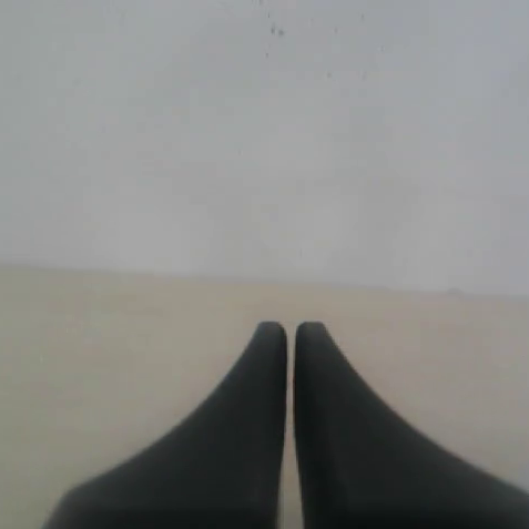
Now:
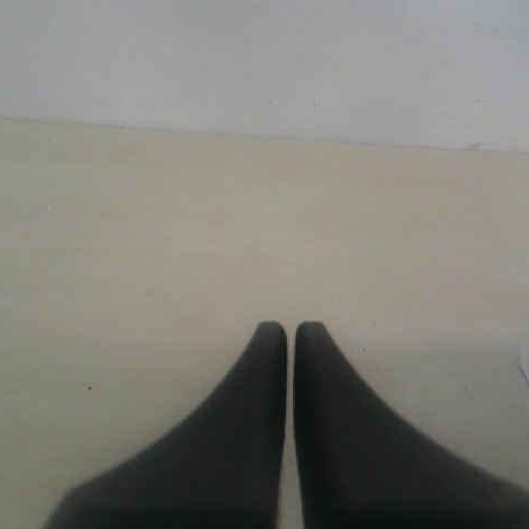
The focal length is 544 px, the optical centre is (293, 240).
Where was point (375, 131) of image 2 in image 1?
[359, 275]
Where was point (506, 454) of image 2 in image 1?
out of view
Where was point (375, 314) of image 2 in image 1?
hidden
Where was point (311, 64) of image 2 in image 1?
[297, 216]
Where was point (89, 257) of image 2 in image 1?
[78, 410]
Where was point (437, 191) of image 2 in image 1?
[420, 333]
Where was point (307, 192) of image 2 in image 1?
hidden
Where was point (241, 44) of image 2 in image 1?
[234, 200]
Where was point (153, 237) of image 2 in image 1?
[143, 387]
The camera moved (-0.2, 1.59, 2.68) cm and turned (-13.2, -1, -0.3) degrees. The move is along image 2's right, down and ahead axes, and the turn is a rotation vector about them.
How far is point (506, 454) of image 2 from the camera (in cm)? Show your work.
In image 1: out of view, so can't triangulate
Depth ≈ 32.1 cm
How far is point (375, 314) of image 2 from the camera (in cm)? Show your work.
In image 1: hidden, so can't triangulate
Depth ≈ 40.8 cm
